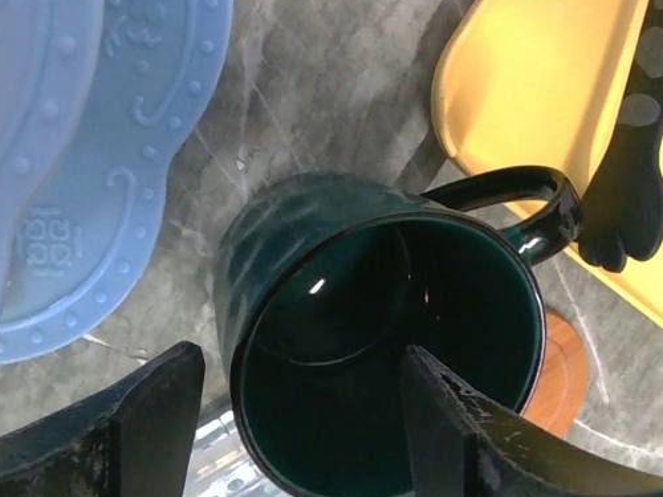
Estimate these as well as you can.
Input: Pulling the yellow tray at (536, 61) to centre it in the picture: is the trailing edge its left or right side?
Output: Right
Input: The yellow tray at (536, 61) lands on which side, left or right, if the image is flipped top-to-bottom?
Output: Right
